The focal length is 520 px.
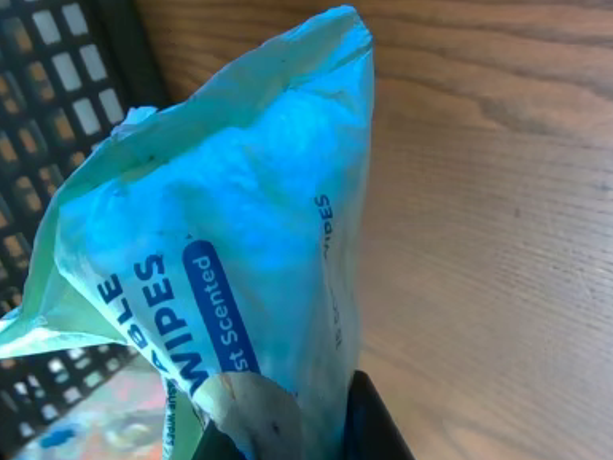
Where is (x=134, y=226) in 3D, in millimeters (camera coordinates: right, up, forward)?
(-28, 1, 82)

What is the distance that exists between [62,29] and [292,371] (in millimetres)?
386

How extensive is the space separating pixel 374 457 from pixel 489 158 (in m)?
0.173

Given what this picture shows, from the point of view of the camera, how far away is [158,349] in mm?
79

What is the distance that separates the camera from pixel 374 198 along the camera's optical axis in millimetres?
285

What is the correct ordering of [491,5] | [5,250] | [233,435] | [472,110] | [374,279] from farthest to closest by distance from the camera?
[5,250]
[374,279]
[472,110]
[491,5]
[233,435]

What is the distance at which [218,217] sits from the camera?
0.273ft

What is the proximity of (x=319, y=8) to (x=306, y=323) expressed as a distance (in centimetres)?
20.2

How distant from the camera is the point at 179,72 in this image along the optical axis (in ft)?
1.310

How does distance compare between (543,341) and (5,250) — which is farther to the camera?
(5,250)

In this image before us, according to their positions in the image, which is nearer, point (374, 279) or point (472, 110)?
point (472, 110)

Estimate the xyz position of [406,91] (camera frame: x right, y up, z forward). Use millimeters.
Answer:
(44, 61, 229)

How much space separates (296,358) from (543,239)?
164 millimetres

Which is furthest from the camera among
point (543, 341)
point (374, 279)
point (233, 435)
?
point (374, 279)

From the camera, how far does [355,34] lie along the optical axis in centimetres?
10.8

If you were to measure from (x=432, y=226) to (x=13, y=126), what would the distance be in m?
0.299

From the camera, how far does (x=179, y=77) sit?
1.321 feet

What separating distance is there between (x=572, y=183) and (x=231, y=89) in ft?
0.474

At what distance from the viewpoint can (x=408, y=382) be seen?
359 millimetres

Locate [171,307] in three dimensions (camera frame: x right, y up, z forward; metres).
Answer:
(-0.021, -0.012, 0.079)

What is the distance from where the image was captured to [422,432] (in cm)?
37.9

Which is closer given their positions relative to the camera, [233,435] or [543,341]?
[233,435]

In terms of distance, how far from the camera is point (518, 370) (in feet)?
0.863
